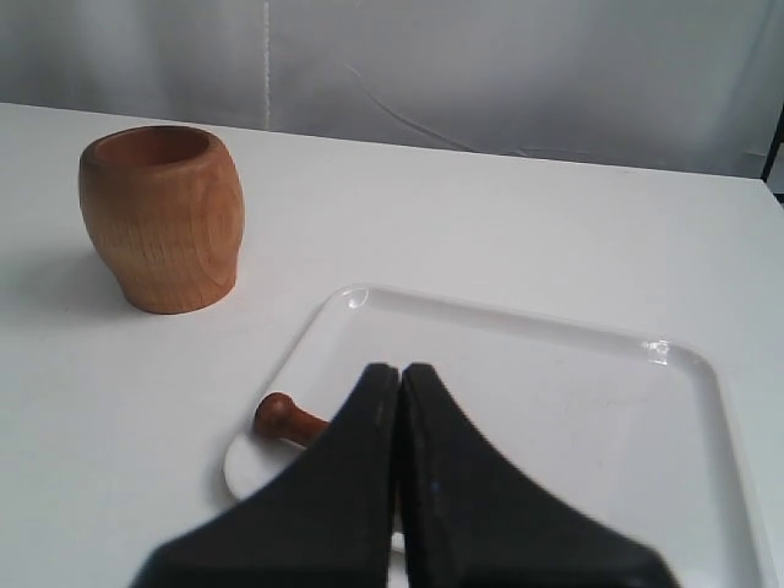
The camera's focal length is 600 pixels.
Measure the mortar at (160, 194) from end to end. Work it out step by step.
Real size ≈ 13.8 cm
Opposite edges: (152, 126), (175, 314)
Apparent size = sqrt((175 - 152)^2 + (314 - 126)^2) = 189 px
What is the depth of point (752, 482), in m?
0.318
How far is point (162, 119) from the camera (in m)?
0.866
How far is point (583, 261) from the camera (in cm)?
52.1
